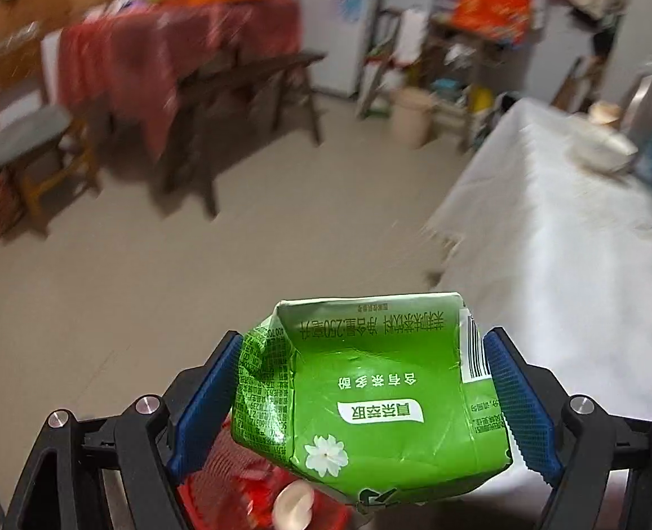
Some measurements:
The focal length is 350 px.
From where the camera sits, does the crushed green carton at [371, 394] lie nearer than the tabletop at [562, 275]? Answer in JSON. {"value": true}
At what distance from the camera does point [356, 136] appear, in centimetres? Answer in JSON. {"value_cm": 190.3}
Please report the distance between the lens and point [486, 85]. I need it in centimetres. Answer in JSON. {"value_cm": 184.6}
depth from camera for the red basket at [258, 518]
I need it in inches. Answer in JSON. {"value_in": 16.7}
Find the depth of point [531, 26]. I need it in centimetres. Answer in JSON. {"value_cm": 153.2}
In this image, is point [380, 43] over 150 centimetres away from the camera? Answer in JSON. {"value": true}
